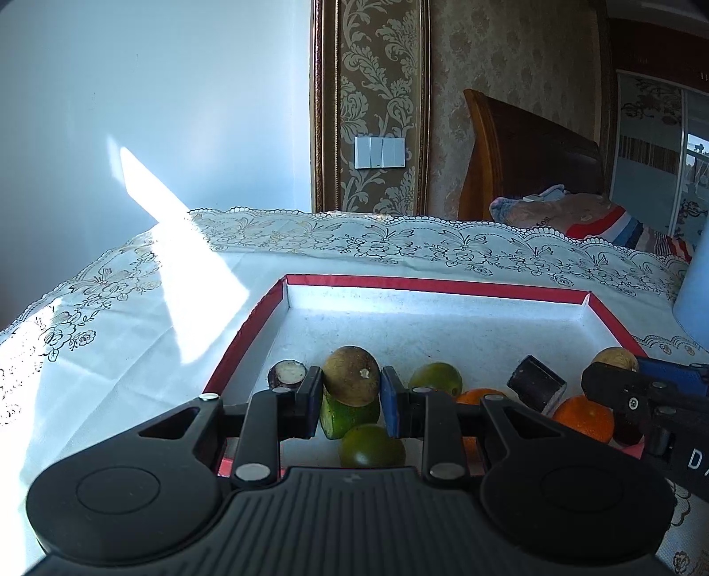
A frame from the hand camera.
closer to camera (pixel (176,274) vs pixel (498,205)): pixel (176,274)
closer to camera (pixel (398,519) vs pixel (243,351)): pixel (398,519)
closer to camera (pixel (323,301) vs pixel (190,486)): pixel (190,486)
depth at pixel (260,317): 252 mm
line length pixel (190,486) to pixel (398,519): 40 mm
